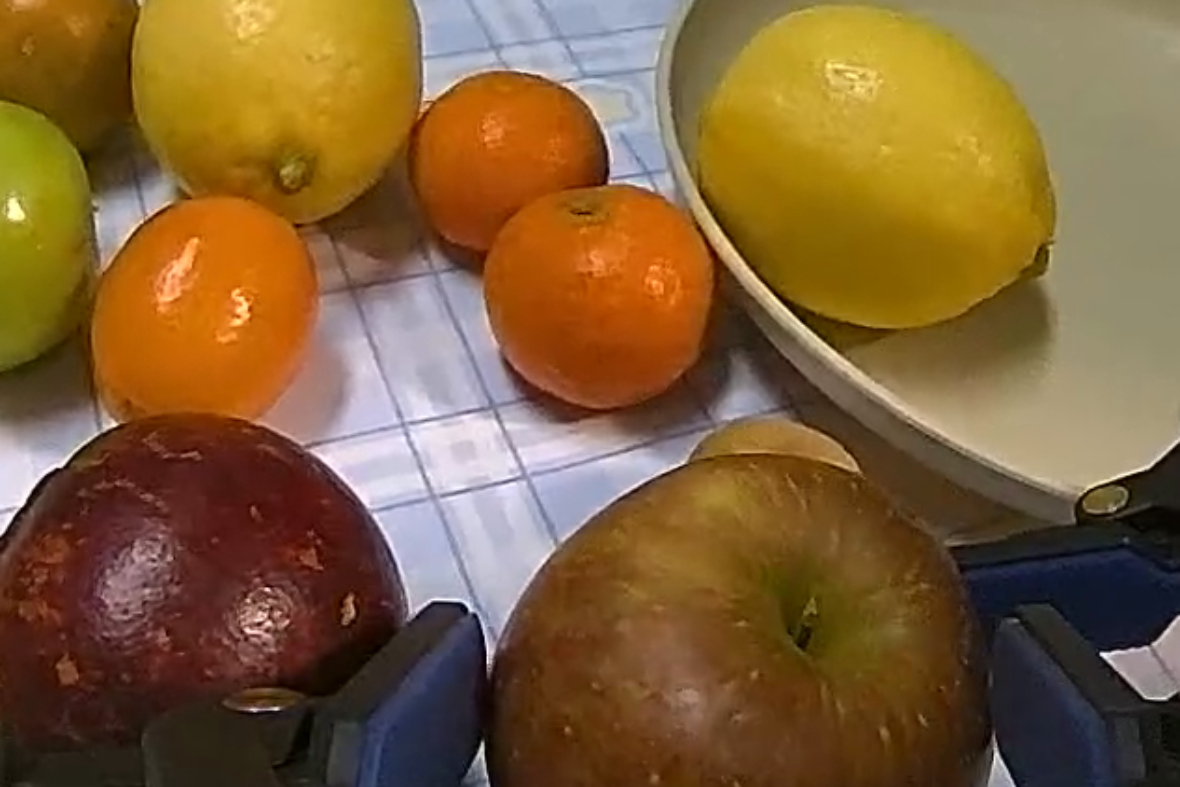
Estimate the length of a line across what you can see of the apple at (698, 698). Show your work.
Physical size ≈ 5.1 cm
Edge pixels: (490, 709), (987, 683)
Size in pixels = √((987 − 490)² + (709 − 683)²) = 498 px
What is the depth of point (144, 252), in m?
0.200
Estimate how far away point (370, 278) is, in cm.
24.5
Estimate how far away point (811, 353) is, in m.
0.216
